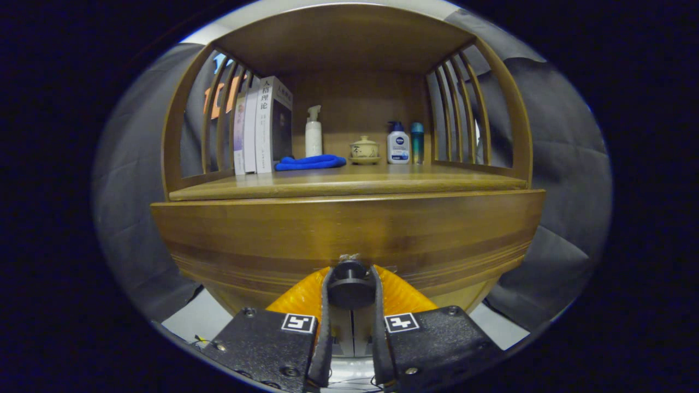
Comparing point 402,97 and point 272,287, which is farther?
point 402,97

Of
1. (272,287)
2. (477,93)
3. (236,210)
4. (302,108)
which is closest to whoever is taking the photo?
(236,210)

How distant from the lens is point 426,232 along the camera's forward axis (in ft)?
0.506

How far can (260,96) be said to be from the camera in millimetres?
315

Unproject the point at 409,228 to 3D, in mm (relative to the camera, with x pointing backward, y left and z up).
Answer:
(-152, -50, -31)

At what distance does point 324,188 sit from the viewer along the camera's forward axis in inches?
5.83

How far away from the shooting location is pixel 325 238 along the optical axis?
151mm

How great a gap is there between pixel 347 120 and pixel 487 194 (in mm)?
555

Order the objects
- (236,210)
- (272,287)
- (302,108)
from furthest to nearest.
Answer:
(302,108) > (272,287) > (236,210)

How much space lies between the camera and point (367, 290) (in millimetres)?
112

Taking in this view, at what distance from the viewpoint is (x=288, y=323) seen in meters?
0.063

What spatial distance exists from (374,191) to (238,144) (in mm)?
398

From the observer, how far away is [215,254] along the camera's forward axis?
0.511 ft

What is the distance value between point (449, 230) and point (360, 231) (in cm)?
9.1

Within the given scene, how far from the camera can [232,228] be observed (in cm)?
14.5

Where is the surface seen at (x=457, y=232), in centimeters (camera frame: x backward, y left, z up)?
(-15.7, -10.6, -3.9)

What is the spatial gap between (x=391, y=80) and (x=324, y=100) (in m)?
0.275

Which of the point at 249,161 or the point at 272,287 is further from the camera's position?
the point at 249,161

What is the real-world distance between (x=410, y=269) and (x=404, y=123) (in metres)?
0.587

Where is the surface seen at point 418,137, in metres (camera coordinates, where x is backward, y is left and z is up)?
(-0.529, -0.215, 0.239)

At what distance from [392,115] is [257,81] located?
1.573 feet

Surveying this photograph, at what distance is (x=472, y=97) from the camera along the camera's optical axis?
0.952 ft

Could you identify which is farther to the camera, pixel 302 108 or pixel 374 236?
pixel 302 108
